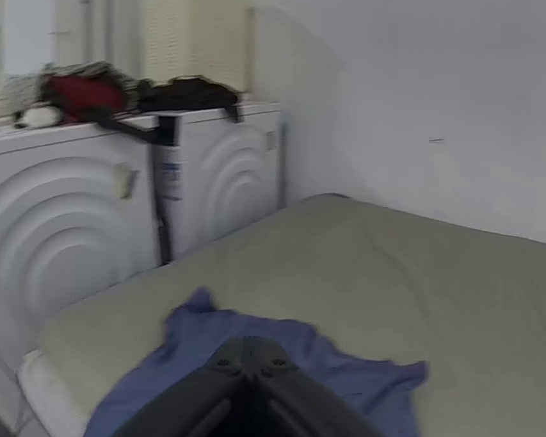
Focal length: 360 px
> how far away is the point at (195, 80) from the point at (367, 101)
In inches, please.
25.1 inches
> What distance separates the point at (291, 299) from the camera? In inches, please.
28.1 inches
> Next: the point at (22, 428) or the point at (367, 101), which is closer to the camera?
the point at (22, 428)
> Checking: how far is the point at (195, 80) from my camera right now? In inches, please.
42.4 inches
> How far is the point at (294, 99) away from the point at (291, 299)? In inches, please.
38.8 inches
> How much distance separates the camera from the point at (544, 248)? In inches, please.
36.6 inches
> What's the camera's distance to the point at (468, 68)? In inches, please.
41.4 inches
